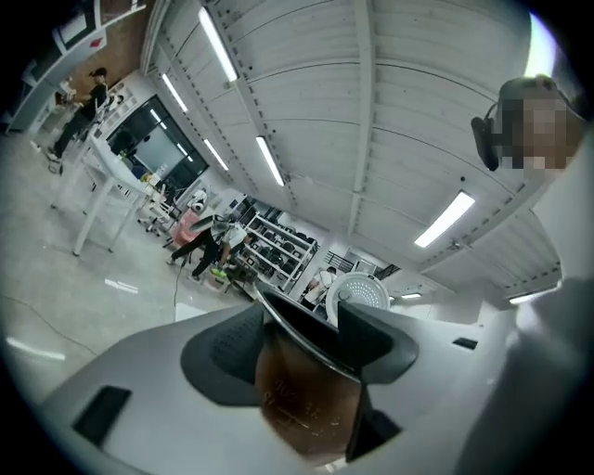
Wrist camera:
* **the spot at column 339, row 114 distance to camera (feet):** 4.6
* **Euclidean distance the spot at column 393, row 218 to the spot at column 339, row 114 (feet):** 6.5
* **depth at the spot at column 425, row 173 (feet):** 4.4
